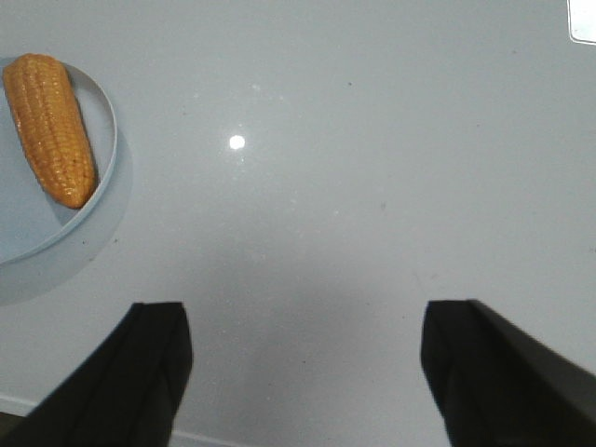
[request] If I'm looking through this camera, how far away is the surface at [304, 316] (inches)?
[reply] ~12.6 inches
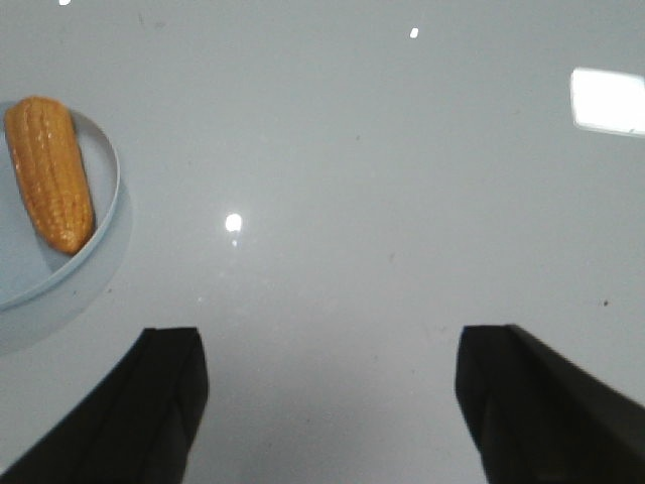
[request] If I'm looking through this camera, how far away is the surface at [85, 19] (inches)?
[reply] ~19.5 inches
